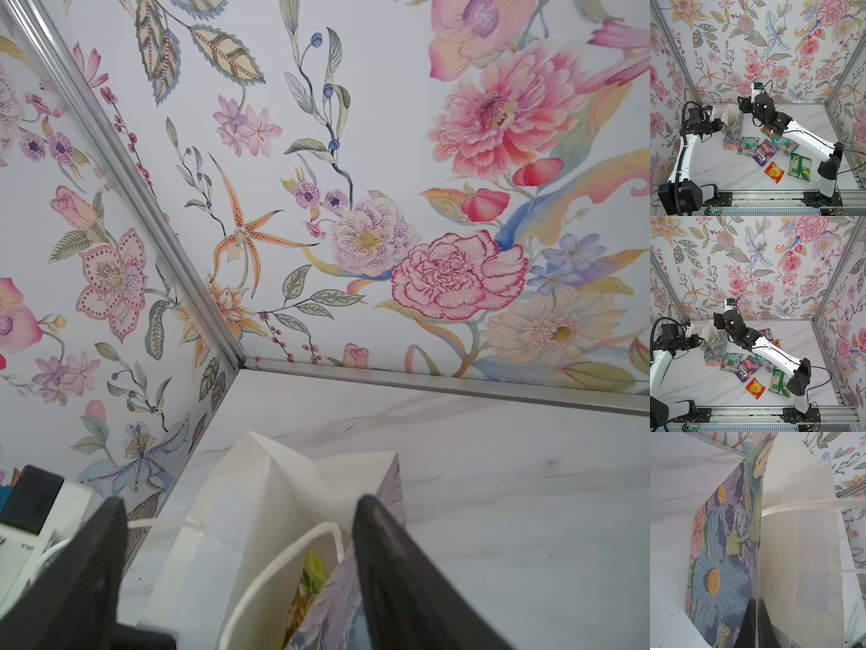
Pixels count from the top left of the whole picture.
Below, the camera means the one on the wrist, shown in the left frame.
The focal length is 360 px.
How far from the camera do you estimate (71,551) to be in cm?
6.5

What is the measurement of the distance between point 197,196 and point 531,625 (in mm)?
617

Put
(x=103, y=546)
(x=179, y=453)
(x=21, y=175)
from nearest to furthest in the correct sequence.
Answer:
1. (x=103, y=546)
2. (x=21, y=175)
3. (x=179, y=453)

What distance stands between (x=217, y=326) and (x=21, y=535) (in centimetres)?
57.5

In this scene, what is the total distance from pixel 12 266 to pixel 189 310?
32.8 centimetres

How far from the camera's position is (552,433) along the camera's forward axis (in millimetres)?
527

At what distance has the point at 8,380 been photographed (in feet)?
1.33

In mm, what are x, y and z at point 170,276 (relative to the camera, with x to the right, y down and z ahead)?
(-299, -88, 651)

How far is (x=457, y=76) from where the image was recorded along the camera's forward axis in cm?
38.1

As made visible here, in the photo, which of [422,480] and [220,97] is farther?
[422,480]

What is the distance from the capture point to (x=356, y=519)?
0.327ft

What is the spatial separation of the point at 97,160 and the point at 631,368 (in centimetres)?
77.9

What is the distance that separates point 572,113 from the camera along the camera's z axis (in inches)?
15.22

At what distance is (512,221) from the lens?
1.536ft

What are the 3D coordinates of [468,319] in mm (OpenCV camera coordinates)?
(190, -10, 571)

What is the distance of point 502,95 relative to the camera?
15.20 inches

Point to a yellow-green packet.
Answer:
[311,568]

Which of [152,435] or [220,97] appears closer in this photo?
[220,97]
